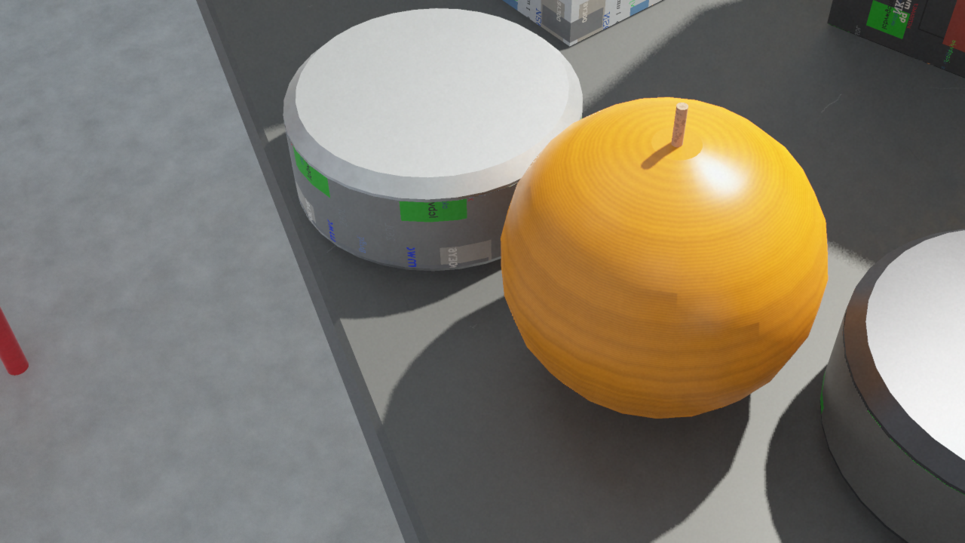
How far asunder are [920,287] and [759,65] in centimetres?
13.9

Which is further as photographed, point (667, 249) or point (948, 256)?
point (948, 256)

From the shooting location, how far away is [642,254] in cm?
23.0

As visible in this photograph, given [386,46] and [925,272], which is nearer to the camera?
[925,272]

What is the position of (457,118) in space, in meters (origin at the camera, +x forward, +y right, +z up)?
(0.304, -0.007, 0.042)

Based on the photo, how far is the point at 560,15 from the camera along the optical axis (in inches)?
14.95

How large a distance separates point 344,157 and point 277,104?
0.270ft

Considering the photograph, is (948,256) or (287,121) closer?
(948,256)

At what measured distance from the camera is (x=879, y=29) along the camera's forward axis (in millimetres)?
379

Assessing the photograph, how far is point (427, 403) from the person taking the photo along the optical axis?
0.282 meters

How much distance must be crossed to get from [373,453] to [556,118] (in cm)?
10.3

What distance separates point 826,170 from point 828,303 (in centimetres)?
5.5

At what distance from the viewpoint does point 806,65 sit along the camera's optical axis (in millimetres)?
375

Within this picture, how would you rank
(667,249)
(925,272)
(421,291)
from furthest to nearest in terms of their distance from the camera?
1. (421,291)
2. (925,272)
3. (667,249)

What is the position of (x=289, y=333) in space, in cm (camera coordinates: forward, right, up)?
(149.8, -25.9, -8.4)

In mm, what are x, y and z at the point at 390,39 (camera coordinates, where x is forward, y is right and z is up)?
(330, -27, 69)

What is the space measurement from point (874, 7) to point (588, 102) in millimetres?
104

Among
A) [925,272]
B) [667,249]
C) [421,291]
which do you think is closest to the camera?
[667,249]

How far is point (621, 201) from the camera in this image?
0.768 feet

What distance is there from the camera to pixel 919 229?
12.65 inches

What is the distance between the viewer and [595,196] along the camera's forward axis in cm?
23.7

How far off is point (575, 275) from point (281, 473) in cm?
116.7

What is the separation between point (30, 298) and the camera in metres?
1.551
